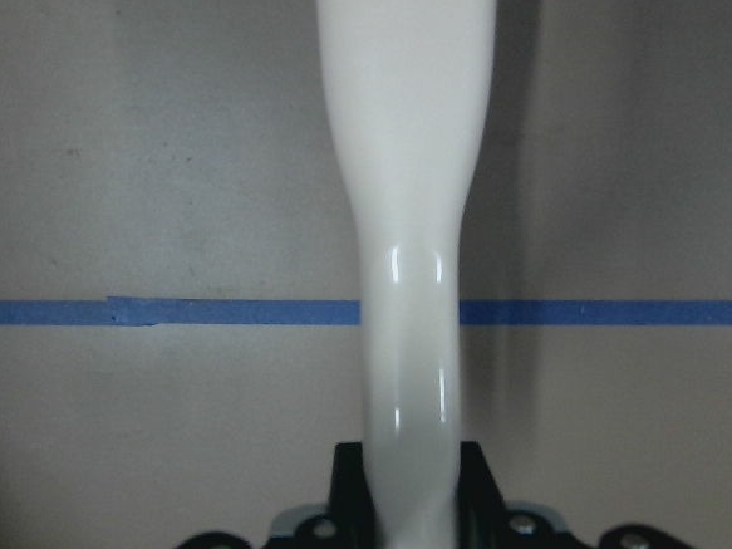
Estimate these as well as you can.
1. Which lies at the greater depth: the spot at pixel [250, 406] or the spot at pixel [91, 67]?
the spot at pixel [250, 406]
2. How far away does the spot at pixel [210, 62] sit from the point where this was shot (millimeters)?
about 187 millimeters
3. How far away from the viewer does the spot at pixel [623, 429] sit (millimeters)?
about 231 millimeters
